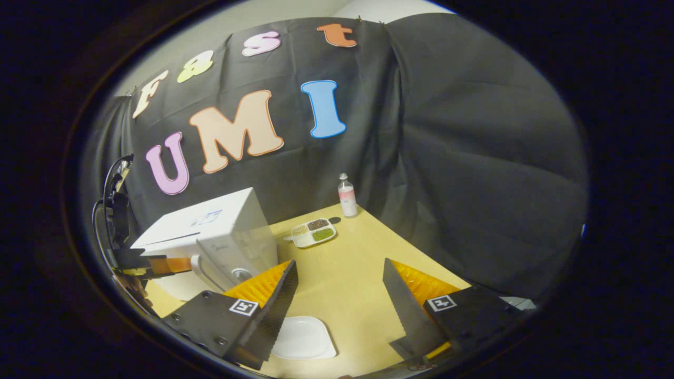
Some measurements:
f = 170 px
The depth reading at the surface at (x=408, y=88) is 61.2 cm.
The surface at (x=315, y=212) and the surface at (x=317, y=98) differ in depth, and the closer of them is the surface at (x=317, y=98).
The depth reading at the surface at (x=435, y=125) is 57.7 cm.
